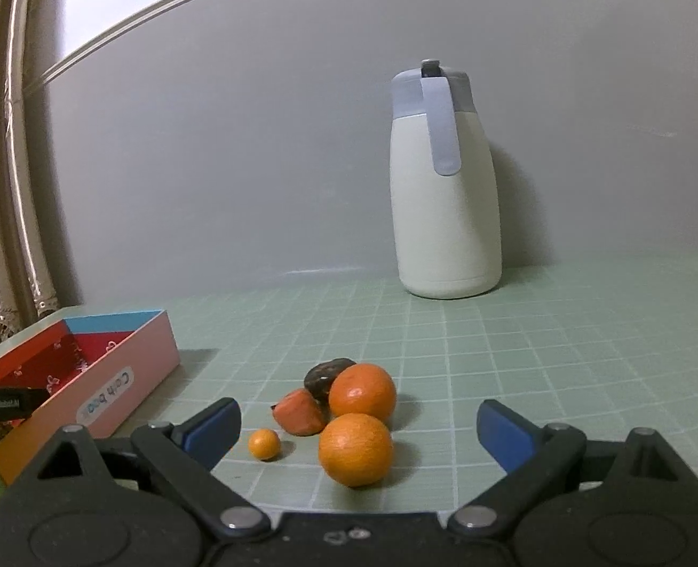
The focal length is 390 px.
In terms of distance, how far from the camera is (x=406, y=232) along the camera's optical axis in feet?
1.494

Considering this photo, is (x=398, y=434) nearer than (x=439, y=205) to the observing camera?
Yes

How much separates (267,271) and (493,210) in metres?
0.369

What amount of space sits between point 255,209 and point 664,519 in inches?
24.70

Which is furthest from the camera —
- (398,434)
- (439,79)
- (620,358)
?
(439,79)

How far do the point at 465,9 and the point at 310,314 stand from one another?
488mm

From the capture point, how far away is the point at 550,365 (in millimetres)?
279

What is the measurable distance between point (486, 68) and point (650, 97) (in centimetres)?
26.9

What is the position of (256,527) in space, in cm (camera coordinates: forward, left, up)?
(5.2, 1.5, -3.8)

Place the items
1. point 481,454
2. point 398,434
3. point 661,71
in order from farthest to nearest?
1. point 661,71
2. point 398,434
3. point 481,454

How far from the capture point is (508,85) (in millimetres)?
483

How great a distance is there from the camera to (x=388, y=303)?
465 millimetres

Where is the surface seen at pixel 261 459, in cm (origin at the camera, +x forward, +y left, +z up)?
(22.0, 5.4, -10.6)

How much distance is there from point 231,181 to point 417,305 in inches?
14.48

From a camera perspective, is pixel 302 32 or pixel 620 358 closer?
pixel 620 358

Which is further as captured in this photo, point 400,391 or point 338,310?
point 338,310

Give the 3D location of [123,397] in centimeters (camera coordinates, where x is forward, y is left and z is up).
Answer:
(27.8, 18.6, -9.0)

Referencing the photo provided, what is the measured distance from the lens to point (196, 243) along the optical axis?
0.654m

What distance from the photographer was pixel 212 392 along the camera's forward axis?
0.316m

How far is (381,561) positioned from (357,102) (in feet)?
1.896

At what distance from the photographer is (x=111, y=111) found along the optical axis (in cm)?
62.1

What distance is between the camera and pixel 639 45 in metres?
0.407

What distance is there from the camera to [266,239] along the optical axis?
0.625m
